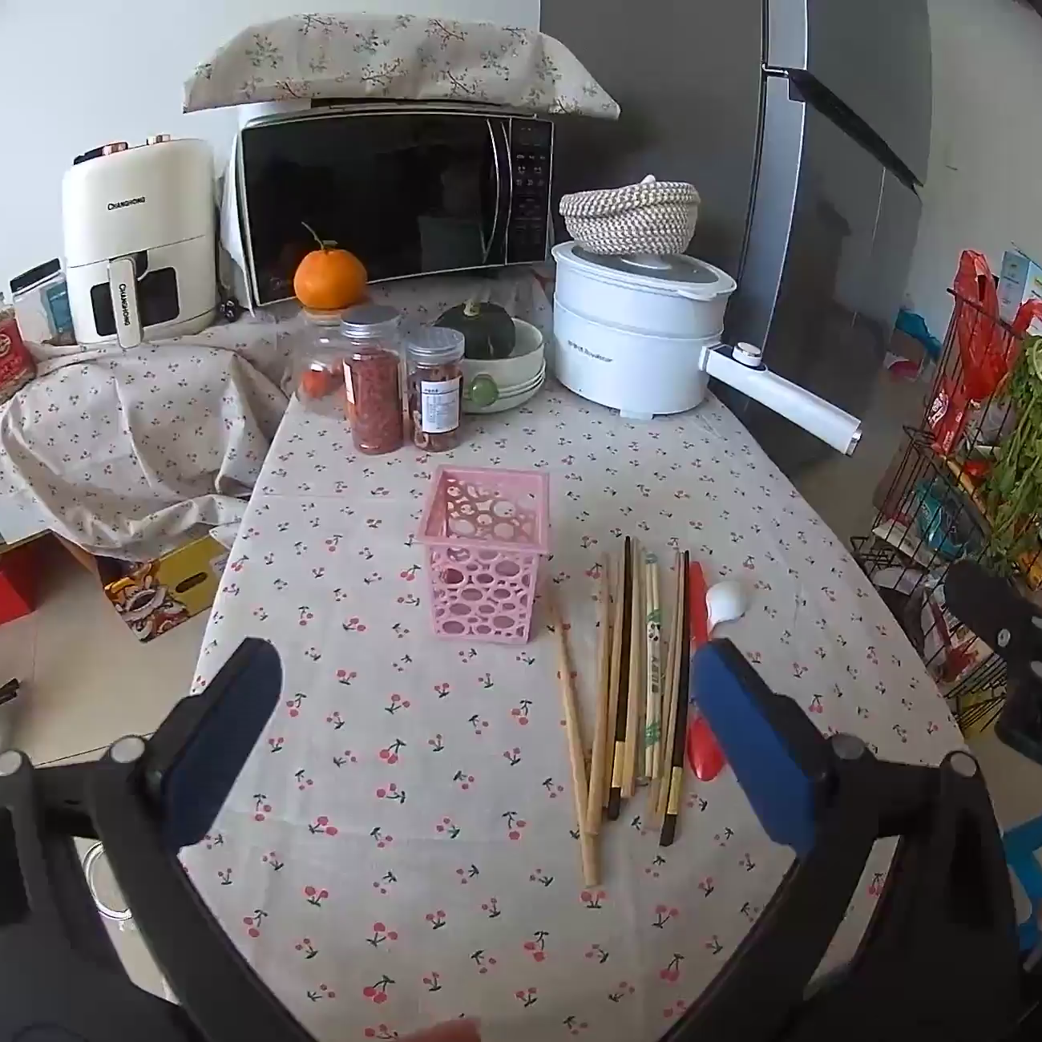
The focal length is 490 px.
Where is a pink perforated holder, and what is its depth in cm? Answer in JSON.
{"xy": [482, 587], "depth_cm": 30.6}
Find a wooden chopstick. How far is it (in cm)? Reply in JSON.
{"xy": [567, 671], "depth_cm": 32.0}
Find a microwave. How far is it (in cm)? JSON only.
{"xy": [424, 189], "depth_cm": 56.3}
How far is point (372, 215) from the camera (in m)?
0.555
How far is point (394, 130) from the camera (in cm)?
48.8
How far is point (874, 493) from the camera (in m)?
0.983
